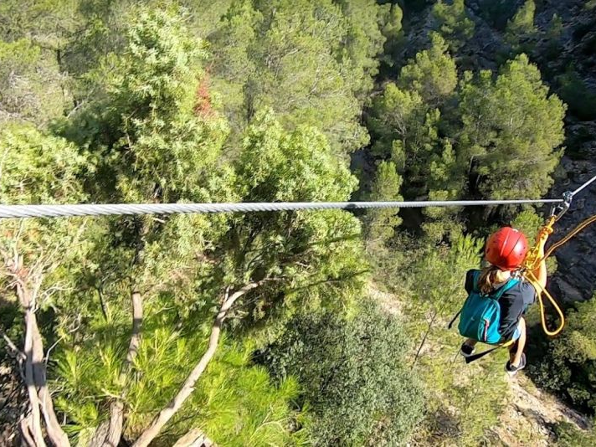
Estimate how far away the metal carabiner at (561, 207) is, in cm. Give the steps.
Edge pixels: (572, 191), (553, 218)
Real size ≈ 23.1 cm
Apparent size = √((572 - 553)² + (218 - 191)²) = 33 px
Focal length ≈ 450 px
Distance from the camera = focal length · real size / apparent size = 450 · 23.1 / 33 = 315.0 cm
